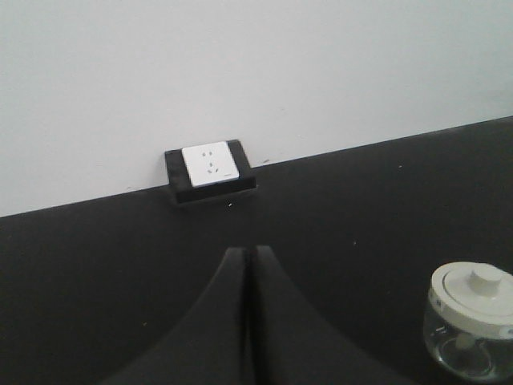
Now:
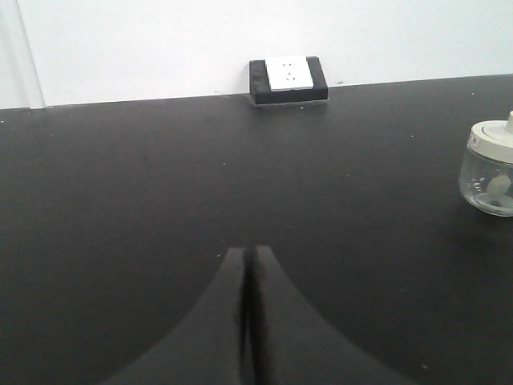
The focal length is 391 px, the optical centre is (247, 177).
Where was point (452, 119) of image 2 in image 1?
[388, 207]
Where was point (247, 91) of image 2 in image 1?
[166, 183]
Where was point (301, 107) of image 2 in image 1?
[230, 204]
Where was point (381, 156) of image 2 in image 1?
[327, 282]
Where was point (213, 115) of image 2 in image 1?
[127, 228]
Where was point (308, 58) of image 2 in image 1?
[229, 143]
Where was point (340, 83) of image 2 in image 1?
[266, 161]
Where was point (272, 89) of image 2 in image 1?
[194, 185]
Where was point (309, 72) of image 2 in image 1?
[232, 160]
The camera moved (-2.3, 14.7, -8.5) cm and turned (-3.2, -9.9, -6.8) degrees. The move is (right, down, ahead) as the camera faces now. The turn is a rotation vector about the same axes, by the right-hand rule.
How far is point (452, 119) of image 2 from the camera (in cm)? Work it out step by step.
In image 1: (388, 207)
Lens distortion: small
Corrected for the turn = (388, 207) rotated by (3.2, 9.9, 6.8) degrees = (466, 209)
Parallax in y = 209 - 119 = 90 px
Pixels from centre = 209 - 177 = 32 px
Depth = (focal length * move down - pixels from centre * move ahead) / parallax = (391 * 14.7 - 32 * (-8.5)) / 90 = (5747.7 - (-272)) / 90 = 6019.7 / 90 = 66.9 cm
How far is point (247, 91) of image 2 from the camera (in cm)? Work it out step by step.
In image 1: (166, 183)
Lens distortion: small
Corrected for the turn = (166, 183) rotated by (3.2, 9.9, 6.8) degrees = (236, 156)
Parallax in y = 156 - 91 = 65 px
Pixels from centre = 156 - 177 = -21 px
Depth = (focal length * move down - pixels from centre * move ahead) / parallax = (391 * 14.7 - (-21) * (-8.5)) / 65 = (5747.7 - 178.5) / 65 = 5569.2 / 65 = 85.7 cm
